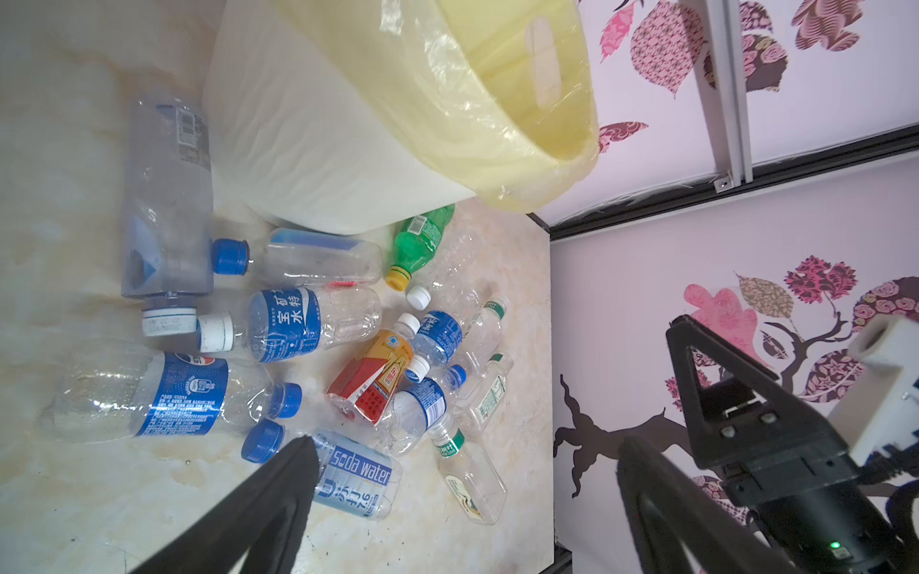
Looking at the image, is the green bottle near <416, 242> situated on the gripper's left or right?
Left.

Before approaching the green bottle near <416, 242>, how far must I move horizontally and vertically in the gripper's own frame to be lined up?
Left: 6.1 cm, down: 7.4 cm.

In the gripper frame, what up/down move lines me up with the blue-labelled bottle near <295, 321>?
Down: 8.2 cm.

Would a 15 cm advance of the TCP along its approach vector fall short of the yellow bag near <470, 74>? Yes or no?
No.

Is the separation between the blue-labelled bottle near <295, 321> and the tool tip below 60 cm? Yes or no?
Yes.

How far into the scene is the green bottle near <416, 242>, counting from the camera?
Roughly 44.1 cm.

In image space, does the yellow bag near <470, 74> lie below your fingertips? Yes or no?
No.

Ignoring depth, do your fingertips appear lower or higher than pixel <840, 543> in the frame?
Higher.

